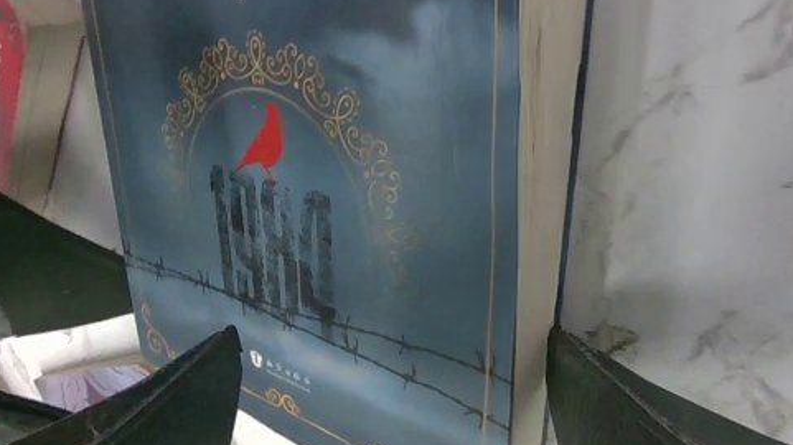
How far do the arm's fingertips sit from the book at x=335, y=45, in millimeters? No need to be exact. 67 millimeters.
